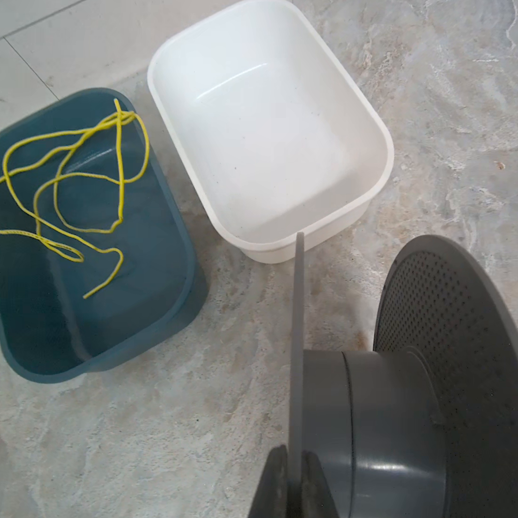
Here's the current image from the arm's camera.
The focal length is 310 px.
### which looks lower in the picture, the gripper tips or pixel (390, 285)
The gripper tips are lower in the picture.

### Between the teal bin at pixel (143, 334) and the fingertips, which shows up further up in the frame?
In the frame, the teal bin at pixel (143, 334) appears further up.

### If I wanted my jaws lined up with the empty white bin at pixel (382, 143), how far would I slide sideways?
From here, 0.08 meters to the right.

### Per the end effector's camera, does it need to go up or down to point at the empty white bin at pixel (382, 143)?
Go up to aim at the empty white bin at pixel (382, 143).

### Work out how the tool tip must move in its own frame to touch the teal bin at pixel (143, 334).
Using the gripper's own axes, the move from the fingertips to the teal bin at pixel (143, 334) is 0.10 meters to the left, 0.05 meters down and 0.13 meters forward.

